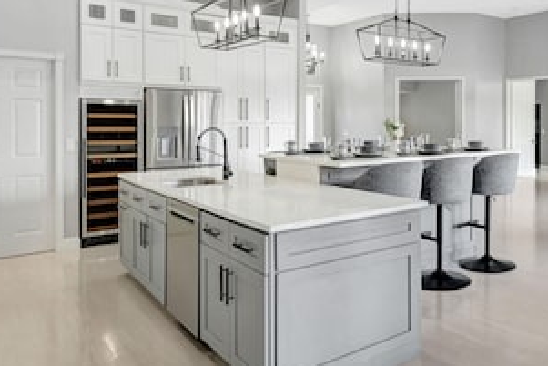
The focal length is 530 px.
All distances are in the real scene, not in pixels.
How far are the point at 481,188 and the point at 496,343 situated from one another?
1686mm

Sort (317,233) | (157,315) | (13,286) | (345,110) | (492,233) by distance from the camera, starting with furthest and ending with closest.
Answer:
(345,110), (492,233), (13,286), (157,315), (317,233)

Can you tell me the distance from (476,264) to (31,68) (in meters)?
4.70

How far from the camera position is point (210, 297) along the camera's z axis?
9.91 ft

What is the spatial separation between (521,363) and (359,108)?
9.27 m

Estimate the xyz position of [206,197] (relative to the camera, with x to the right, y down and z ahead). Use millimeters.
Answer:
(-360, 70, 3227)

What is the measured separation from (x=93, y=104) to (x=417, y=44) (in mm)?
3493

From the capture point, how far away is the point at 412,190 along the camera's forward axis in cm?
391

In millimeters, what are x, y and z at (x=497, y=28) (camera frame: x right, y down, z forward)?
(4999, -3458, 10807)

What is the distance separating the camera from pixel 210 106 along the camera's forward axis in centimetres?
652

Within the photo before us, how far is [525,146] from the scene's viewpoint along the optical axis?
11.2m

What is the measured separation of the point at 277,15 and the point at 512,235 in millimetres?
4347

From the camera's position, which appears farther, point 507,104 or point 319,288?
point 507,104

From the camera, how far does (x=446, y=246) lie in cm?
473

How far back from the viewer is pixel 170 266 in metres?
3.62

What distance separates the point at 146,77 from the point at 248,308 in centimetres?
421

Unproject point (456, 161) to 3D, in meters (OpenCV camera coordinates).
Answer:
(1.45, -0.17, 4.00)

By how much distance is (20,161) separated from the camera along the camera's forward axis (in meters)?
5.75

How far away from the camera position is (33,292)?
15.4 feet

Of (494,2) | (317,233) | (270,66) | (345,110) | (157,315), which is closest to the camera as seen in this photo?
(317,233)

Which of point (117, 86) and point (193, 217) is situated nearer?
point (193, 217)

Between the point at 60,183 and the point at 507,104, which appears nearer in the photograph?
the point at 60,183

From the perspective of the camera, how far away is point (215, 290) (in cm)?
294
